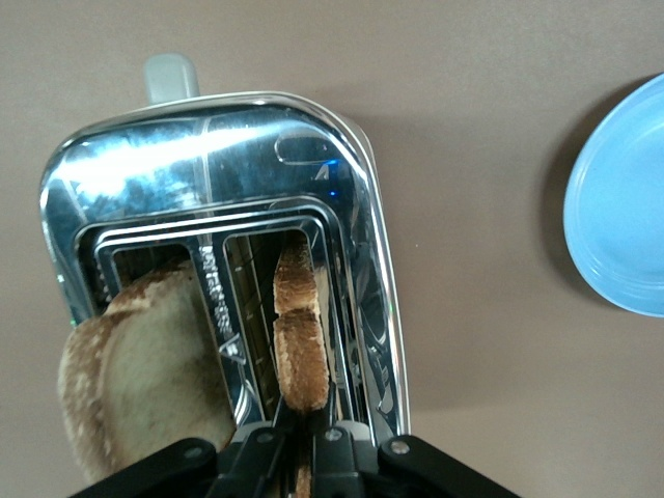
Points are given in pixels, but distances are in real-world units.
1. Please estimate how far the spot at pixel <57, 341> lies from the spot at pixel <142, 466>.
38.7 centimeters
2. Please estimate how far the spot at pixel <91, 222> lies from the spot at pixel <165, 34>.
21.7 centimeters
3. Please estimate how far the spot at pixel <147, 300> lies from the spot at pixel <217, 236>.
4.2 centimeters
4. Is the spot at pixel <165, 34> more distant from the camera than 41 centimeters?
no
